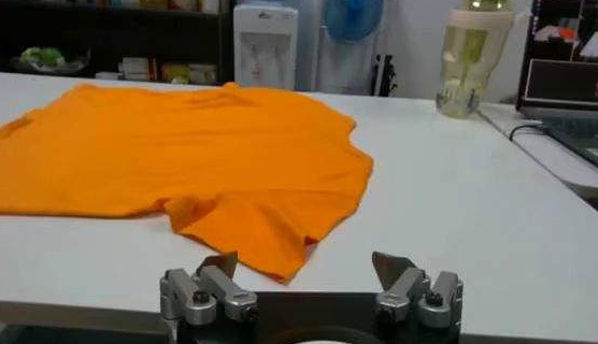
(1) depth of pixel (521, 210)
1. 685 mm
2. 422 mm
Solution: 2. 422 mm
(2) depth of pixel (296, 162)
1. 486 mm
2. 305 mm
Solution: 1. 486 mm
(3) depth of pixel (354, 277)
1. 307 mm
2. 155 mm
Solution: 1. 307 mm
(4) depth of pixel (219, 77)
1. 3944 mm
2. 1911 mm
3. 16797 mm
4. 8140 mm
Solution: 2. 1911 mm
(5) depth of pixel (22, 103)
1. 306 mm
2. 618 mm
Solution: 2. 618 mm
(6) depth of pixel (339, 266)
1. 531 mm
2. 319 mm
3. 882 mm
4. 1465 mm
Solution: 2. 319 mm
